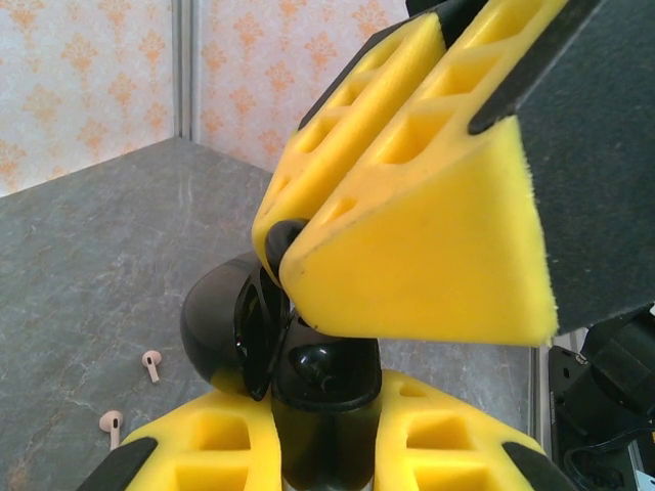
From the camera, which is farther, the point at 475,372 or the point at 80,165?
the point at 80,165

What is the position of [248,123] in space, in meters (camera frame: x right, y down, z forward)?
(-0.146, -0.242, 0.789)

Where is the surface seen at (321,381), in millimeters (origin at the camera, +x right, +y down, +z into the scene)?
(0, 24, 71)

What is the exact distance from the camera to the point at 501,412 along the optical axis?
0.41 metres

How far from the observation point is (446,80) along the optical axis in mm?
65

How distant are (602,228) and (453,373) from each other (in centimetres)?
42.4

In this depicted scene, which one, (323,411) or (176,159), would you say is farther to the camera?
(176,159)

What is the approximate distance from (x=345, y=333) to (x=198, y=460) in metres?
0.03

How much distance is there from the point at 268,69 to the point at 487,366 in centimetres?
59.9

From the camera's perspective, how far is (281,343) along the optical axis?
82mm

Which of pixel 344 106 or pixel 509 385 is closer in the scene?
pixel 344 106

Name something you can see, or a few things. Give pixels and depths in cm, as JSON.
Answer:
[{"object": "black charging case", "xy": [210, 326], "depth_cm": 6.6}]

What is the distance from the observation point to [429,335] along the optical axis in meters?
0.06

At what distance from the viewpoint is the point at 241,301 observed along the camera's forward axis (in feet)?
0.23

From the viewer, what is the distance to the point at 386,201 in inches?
2.07

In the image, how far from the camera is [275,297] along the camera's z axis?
88mm

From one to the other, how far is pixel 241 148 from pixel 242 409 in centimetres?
80.4

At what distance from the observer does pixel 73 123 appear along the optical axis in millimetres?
624
